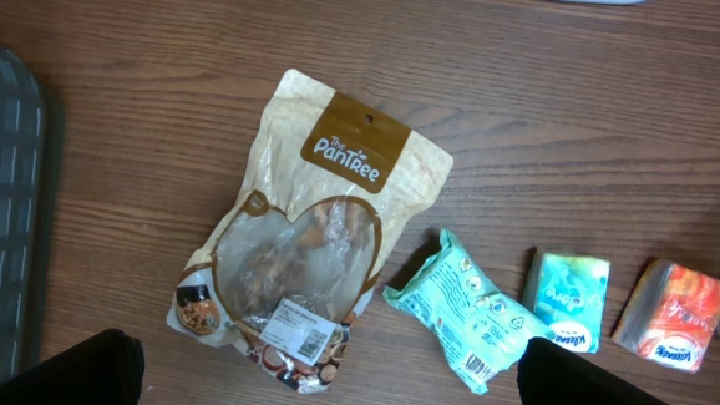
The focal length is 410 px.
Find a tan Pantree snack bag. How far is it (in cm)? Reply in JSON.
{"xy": [345, 173], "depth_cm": 30.5}
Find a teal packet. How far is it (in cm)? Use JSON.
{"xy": [567, 279], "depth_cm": 30.3}
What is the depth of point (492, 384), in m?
0.337
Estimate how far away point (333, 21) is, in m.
0.336
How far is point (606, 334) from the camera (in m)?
0.332
